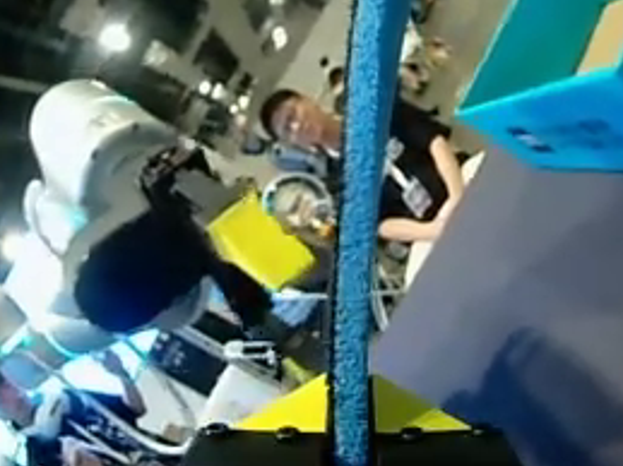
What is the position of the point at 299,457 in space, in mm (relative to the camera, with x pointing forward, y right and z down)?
(75, -2, 36)

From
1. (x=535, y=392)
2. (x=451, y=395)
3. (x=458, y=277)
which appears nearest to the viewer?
(x=535, y=392)

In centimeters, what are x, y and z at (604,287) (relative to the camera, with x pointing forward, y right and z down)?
(40.7, 26.6, 5.4)

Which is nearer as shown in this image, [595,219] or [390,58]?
[390,58]

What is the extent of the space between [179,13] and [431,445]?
27.675 ft

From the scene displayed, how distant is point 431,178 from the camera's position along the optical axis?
1.782 meters

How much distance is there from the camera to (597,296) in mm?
411

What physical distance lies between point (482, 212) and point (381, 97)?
0.734 m

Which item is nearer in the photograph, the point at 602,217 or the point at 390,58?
the point at 390,58

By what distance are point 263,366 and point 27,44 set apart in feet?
16.818

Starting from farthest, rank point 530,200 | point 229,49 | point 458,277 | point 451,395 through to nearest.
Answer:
point 229,49
point 458,277
point 530,200
point 451,395

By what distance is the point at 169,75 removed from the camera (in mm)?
7590

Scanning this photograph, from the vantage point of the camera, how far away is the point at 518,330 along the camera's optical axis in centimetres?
51.3

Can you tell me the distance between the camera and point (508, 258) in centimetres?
61.7

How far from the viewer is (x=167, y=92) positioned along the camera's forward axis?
760.0cm

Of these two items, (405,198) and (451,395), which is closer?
(451,395)

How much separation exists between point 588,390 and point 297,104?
5.314ft

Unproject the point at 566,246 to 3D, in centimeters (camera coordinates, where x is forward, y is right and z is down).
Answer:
(50.0, 27.5, 1.8)

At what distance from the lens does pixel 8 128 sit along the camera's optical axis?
6210mm

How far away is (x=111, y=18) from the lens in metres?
6.567

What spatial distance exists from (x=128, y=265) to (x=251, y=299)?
78mm

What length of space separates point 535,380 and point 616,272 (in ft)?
0.424

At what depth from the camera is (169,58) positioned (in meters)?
7.579
